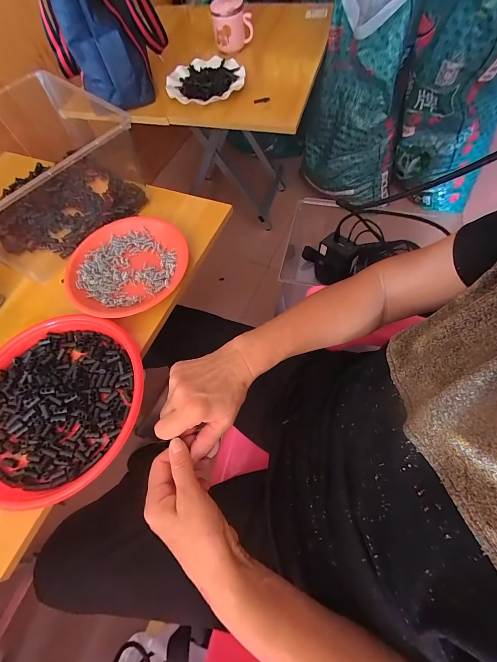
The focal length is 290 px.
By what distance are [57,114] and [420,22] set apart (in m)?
0.85

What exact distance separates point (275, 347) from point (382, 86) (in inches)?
30.79

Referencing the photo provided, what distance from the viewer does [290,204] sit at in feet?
3.88

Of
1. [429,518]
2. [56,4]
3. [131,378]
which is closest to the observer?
[429,518]

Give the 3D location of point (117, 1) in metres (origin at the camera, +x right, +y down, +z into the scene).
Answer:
(-0.256, -0.645, 0.572)

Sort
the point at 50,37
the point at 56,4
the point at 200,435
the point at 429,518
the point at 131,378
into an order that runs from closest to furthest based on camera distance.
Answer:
the point at 429,518, the point at 200,435, the point at 131,378, the point at 56,4, the point at 50,37

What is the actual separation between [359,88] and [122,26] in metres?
0.58

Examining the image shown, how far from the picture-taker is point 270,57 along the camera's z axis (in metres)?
0.78

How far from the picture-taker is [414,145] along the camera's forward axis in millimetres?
873

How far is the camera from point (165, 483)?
0.28 m

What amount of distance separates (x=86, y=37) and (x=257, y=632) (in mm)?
909

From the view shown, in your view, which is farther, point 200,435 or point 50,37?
point 50,37

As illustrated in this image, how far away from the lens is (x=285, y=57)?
2.677ft

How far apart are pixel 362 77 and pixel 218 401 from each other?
0.92m

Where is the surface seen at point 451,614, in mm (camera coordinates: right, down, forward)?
(124, 174, 179)

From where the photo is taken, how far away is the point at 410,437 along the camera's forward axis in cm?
23.5

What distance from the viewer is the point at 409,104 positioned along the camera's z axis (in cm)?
79.0

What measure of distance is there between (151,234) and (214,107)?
0.38 metres

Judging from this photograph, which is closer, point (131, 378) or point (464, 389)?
point (464, 389)

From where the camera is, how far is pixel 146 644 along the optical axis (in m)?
0.39

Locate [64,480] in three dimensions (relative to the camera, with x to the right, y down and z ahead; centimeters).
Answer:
(-22.0, 17.8, 34.8)

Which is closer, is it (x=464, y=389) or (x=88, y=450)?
(x=464, y=389)

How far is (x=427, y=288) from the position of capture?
307 mm
